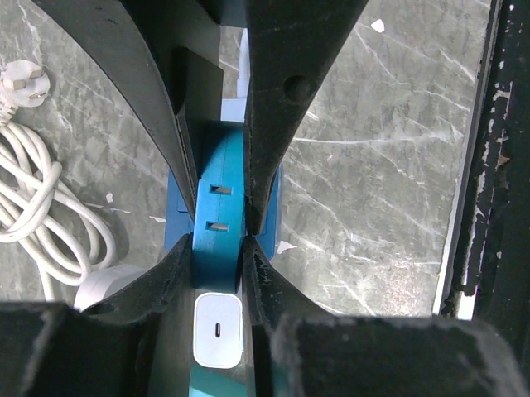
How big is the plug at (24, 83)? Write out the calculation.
True size ≈ 3.6 cm
Endpoints: (17, 106), (32, 62)
Size in the image = √((32 - 17)² + (106 - 62)²) = 46 px
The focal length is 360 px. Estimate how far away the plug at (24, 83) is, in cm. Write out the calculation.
Depth = focal length · true size / size in the image = 360 · 3.6 / 46 = 28.2 cm
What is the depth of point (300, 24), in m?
0.067
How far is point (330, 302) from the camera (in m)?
0.259
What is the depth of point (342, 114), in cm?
26.3
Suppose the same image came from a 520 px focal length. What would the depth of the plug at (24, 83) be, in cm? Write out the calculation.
Depth = focal length · true size / size in the image = 520 · 3.6 / 46 = 40.7 cm
